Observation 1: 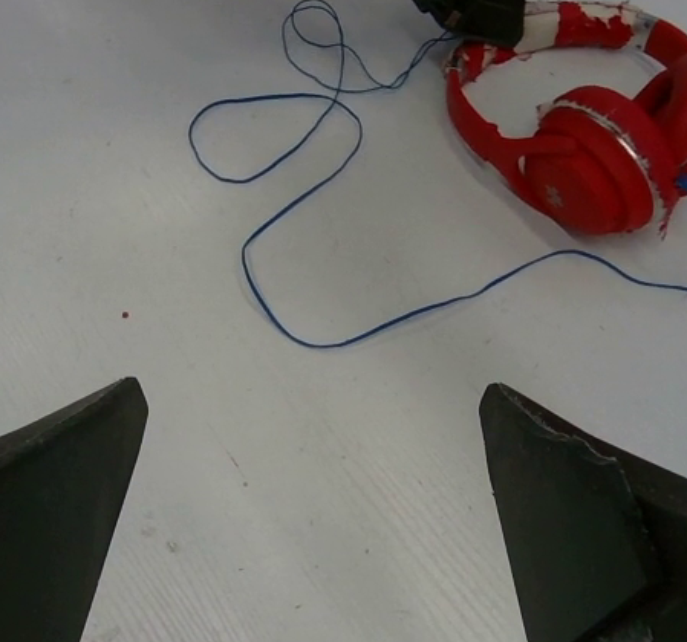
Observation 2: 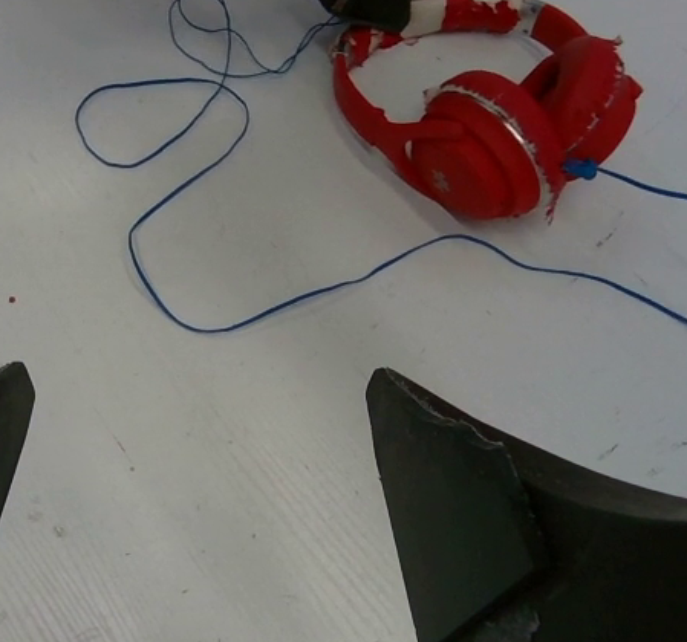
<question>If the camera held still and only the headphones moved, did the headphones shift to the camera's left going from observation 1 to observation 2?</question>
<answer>yes</answer>
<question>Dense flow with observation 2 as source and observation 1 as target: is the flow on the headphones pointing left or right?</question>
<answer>right</answer>
